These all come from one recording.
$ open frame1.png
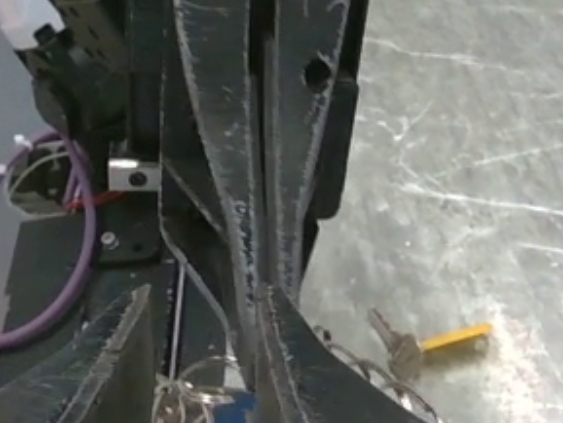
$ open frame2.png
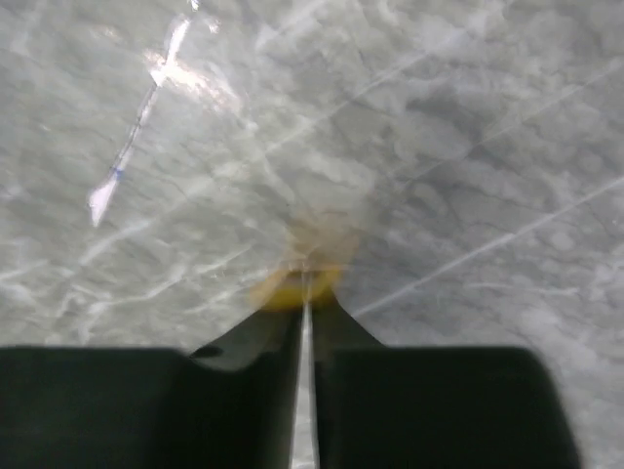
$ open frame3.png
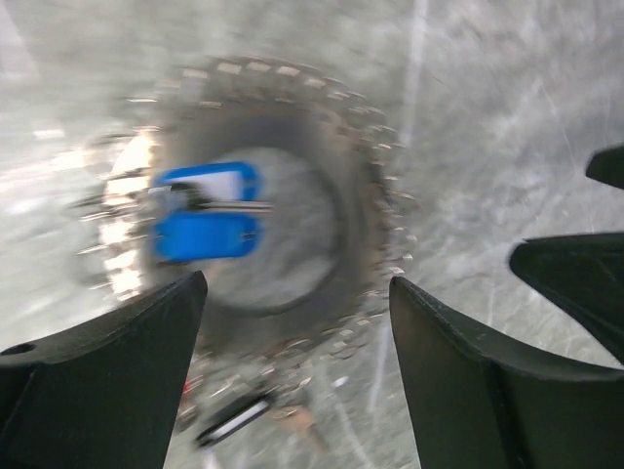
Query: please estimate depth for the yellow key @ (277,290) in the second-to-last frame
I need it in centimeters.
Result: 12.0
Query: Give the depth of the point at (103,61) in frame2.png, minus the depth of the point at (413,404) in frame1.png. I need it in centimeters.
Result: -31.8
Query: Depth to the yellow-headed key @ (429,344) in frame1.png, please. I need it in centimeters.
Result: 44.8
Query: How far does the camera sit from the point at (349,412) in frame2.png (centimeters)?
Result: 3.1
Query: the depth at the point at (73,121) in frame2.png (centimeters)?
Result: 13.3
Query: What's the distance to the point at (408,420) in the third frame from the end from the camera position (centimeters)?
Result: 8.3
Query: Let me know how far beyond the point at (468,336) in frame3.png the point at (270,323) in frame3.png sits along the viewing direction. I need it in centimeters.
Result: 12.1
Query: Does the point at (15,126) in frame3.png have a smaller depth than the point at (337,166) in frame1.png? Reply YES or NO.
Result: YES
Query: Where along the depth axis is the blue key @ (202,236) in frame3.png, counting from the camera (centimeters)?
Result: 17.9
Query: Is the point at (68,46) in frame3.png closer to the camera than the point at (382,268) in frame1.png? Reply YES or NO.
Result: YES
